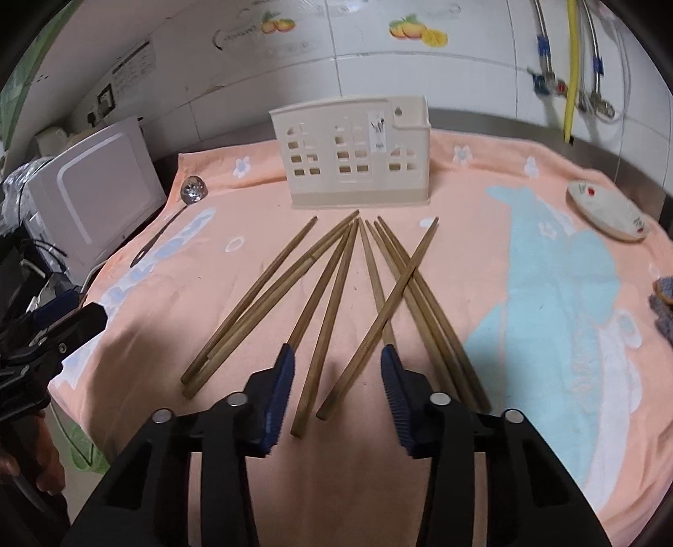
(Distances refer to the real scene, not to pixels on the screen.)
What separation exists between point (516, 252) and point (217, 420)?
0.29 m

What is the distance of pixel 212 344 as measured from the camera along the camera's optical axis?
0.19 meters

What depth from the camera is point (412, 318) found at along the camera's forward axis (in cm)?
19.0

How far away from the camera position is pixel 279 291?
22.9 centimetres

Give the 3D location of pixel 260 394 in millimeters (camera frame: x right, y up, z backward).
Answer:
(-27, -38, -83)

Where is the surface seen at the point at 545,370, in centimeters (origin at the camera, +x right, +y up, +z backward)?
(15.1, -6.0, -13.4)

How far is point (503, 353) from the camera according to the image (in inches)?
6.03

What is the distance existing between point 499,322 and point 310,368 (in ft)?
0.48

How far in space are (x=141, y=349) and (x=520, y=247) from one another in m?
0.41

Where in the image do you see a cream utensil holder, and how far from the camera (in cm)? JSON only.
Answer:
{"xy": [351, 153], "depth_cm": 28.0}

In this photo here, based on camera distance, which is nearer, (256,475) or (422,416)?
(422,416)

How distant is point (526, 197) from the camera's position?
31.7 cm

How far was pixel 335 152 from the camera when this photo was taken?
282 mm

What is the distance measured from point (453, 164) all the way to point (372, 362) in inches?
15.53

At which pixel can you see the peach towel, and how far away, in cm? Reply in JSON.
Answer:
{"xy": [462, 269], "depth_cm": 22.0}

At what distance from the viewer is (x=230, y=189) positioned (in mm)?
466

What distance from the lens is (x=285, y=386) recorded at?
0.324ft

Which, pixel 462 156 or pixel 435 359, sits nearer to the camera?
pixel 435 359

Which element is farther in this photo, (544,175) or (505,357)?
(544,175)
